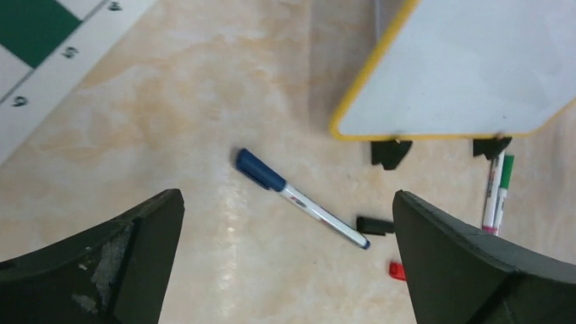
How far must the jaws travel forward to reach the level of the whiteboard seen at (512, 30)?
approximately 14 cm
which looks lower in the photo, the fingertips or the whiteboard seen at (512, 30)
the fingertips
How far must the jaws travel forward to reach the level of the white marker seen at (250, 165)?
approximately 7 cm
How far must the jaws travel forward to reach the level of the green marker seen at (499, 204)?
approximately 14 cm
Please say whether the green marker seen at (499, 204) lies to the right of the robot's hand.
yes
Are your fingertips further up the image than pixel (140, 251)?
yes
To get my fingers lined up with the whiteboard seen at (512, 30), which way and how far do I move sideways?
15 cm right
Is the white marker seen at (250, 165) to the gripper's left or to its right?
left
